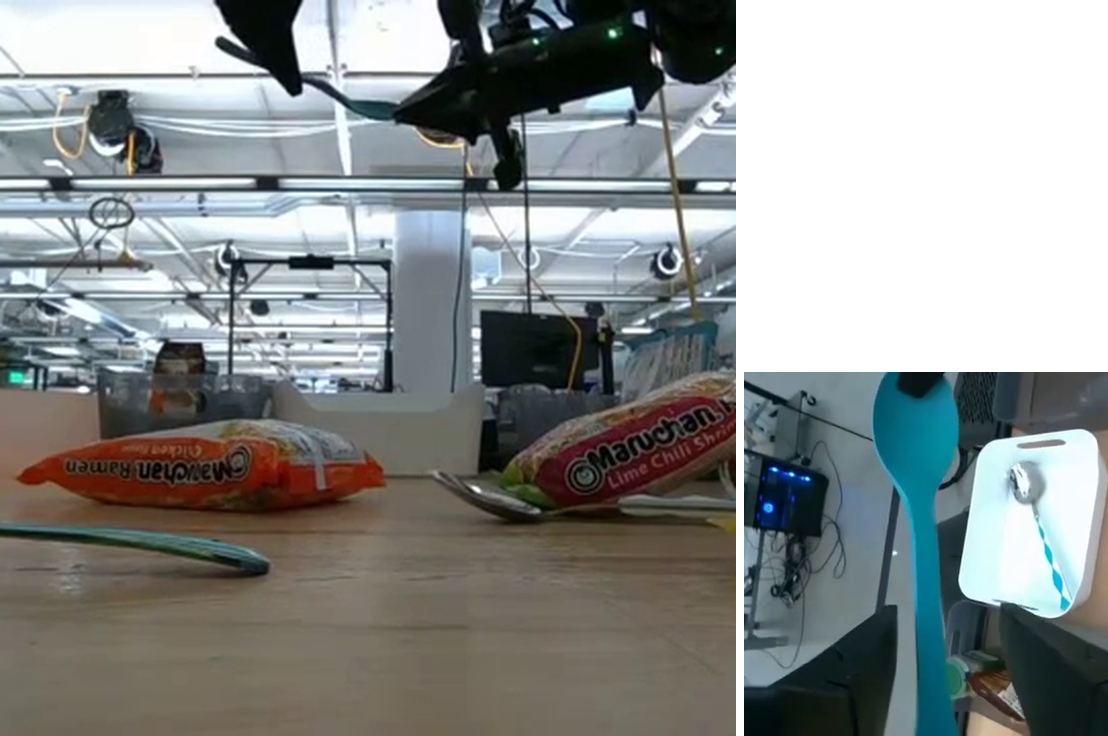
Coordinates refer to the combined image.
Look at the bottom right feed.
**Question:** If the hand keeps moving straight where it points, how far until the fingertips are level with the small striped-handle spoon at (x=1042, y=535), in centimetres? Just the number.
**Answer:** 28.8

**Question:** Which way to the small striped-handle spoon at (x=1042, y=535) from the tool tip, left or right?
**Answer:** right

